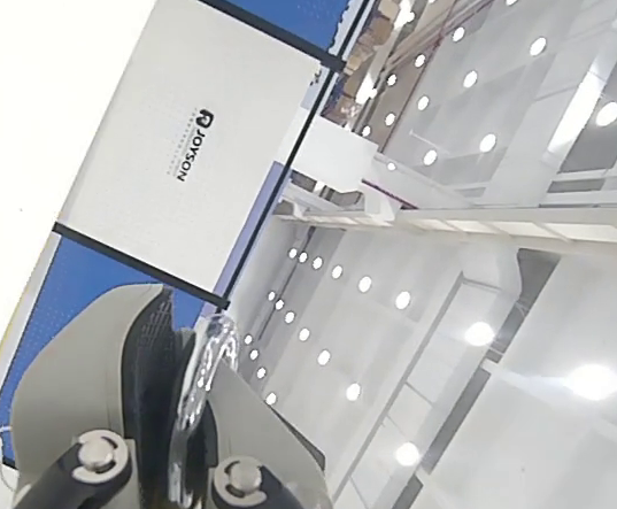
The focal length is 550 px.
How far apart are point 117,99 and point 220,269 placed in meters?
1.072

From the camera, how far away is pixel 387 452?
6007 millimetres

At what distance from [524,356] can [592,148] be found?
1.960 metres

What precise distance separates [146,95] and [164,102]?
0.346ft

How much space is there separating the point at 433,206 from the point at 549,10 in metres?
2.145

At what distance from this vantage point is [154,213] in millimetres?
3031

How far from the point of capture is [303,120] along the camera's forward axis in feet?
10.052

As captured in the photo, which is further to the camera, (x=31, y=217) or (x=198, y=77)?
(x=198, y=77)

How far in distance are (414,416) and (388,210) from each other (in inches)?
88.99

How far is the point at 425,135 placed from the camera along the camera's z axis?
7284 millimetres

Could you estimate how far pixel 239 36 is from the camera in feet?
9.742

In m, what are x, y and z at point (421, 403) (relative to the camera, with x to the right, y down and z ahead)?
(1.182, 1.569, 5.971)

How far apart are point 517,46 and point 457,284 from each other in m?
2.546

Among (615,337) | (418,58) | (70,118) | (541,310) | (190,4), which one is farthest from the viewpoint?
(418,58)

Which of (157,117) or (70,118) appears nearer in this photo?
(70,118)

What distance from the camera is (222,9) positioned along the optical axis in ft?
9.669

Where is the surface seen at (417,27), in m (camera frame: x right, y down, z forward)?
(1.242, -2.663, 7.304)

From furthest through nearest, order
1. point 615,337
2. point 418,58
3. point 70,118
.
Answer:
point 418,58 → point 615,337 → point 70,118

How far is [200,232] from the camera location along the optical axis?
3.072 m

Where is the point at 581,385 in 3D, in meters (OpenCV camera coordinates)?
(2.404, 1.174, 5.288)

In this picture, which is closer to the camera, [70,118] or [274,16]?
[70,118]

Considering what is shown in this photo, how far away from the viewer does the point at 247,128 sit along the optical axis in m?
3.029

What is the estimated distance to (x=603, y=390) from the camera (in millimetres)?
5180
